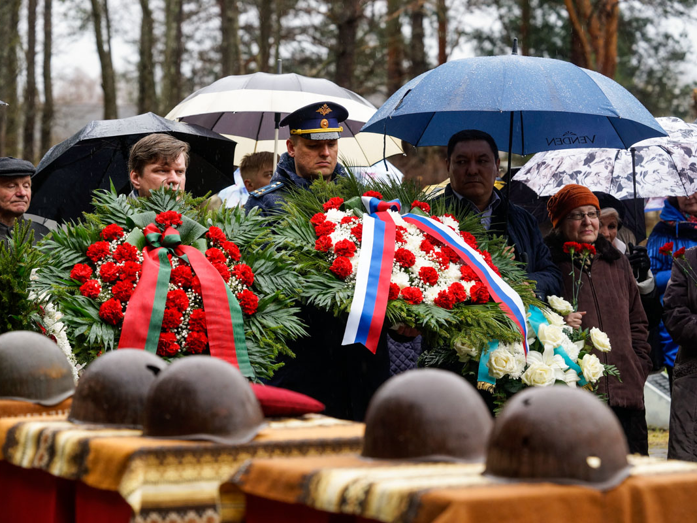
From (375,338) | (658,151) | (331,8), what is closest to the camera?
(375,338)

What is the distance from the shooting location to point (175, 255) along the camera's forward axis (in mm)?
8371

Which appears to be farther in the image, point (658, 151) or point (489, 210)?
point (658, 151)

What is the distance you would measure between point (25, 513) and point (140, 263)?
121 inches

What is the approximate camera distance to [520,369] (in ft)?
29.1

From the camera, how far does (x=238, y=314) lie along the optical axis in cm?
812

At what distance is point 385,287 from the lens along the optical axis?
8.41 m

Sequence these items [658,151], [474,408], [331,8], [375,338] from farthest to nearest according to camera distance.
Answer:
[331,8], [658,151], [375,338], [474,408]

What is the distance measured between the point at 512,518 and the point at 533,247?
686cm

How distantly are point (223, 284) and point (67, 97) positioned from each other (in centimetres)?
6239

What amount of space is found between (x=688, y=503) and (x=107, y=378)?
1.78 m

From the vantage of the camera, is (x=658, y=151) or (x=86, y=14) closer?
(x=658, y=151)

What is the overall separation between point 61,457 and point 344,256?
13.1 feet

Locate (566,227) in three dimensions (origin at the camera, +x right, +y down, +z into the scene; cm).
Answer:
(123, -19, 1146)

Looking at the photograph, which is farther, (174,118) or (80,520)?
(174,118)

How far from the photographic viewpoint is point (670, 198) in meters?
15.1

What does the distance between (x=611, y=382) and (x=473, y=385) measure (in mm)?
2160

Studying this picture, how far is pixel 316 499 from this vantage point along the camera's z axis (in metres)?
3.88

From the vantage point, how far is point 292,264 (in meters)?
8.73

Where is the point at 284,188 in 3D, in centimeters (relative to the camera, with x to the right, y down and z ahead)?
(-32, -36, 1009)

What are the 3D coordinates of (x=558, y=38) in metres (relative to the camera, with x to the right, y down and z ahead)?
(3.86, -4.10, 37.46)

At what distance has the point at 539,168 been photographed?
14.4m

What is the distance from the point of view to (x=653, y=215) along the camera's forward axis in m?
54.0
